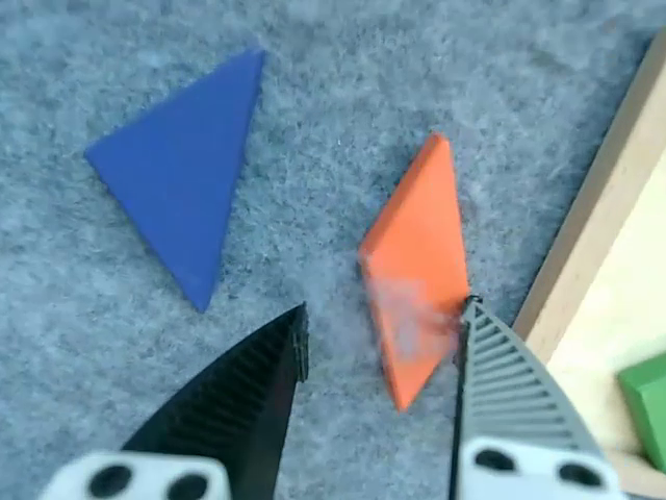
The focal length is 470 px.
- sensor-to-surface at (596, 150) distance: 11.2 cm
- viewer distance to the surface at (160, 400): 13.3 cm
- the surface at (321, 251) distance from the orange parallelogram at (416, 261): 2.4 cm
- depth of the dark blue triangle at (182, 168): 10.3 cm
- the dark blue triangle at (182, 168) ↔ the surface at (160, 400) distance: 6.9 cm
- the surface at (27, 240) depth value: 11.6 cm
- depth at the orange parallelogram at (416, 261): 11.2 cm
